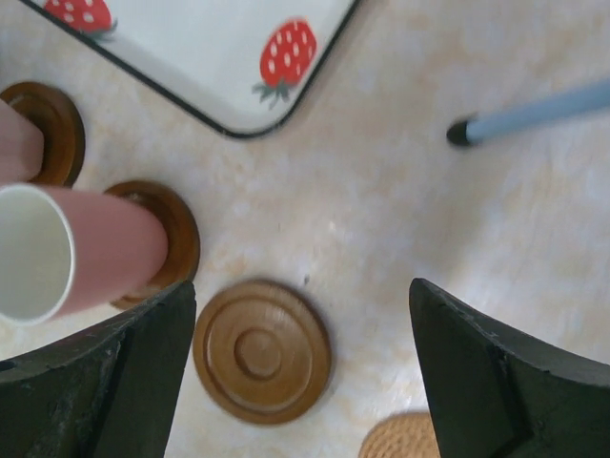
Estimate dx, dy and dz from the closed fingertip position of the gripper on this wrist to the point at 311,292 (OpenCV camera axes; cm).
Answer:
(0.6, 2.6, 15.7)

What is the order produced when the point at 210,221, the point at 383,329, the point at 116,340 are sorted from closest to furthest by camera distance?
the point at 116,340, the point at 383,329, the point at 210,221

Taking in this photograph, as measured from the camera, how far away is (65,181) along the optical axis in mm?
358

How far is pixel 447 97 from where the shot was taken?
0.901 ft

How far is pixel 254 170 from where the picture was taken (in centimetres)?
31.6

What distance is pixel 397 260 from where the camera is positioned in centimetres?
28.7

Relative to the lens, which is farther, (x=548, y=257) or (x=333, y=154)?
(x=333, y=154)

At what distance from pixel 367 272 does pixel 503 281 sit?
9.0 cm

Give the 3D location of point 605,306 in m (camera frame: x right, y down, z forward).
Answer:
(0.188, 0.049, 0.251)

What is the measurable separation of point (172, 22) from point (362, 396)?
32.4cm

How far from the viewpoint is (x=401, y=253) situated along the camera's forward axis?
0.286m

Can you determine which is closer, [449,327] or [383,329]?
[449,327]

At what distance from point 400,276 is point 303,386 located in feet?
0.350

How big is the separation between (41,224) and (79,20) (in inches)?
7.64

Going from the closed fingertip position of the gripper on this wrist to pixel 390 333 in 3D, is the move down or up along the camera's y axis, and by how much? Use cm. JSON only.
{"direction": "down", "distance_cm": 5.2}

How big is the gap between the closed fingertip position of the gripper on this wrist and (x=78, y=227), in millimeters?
156

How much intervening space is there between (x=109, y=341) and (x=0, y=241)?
226 millimetres

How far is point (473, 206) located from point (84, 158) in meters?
0.322

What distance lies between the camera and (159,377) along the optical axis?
11.2 cm

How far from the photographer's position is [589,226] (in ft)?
0.827

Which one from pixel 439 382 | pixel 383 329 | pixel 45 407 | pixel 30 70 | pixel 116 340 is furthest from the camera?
pixel 30 70

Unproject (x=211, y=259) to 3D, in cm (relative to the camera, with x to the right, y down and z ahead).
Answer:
(-7.4, 2.4, 32.9)

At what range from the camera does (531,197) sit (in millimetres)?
261

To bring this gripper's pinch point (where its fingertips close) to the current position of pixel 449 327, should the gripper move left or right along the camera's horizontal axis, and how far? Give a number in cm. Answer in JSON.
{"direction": "right", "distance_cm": 3.9}

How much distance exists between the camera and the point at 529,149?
26.1 cm

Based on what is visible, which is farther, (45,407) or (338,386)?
(338,386)

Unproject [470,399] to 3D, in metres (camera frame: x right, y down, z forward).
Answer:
(0.038, 0.039, 0.094)
